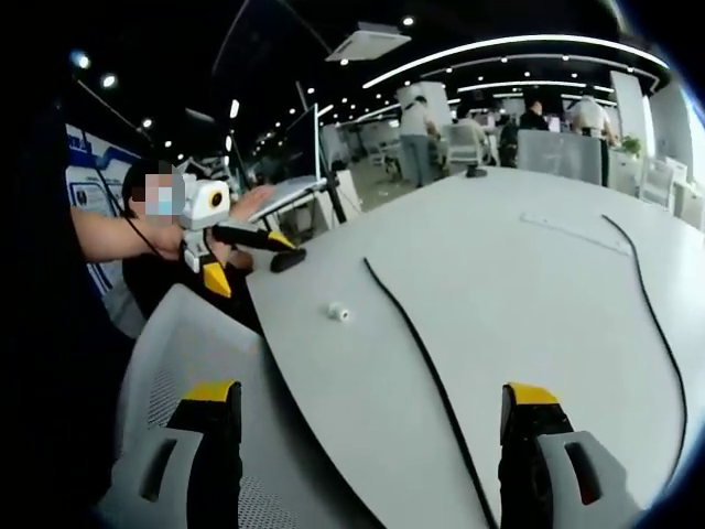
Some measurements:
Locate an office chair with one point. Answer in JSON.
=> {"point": [186, 364]}
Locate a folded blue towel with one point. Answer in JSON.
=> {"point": null}
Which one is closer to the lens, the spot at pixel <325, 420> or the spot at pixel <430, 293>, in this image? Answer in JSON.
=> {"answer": "spot at pixel <325, 420>"}
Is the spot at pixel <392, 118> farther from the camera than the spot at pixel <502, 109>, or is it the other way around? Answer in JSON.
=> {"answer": "spot at pixel <392, 118>"}
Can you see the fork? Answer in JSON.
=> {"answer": false}
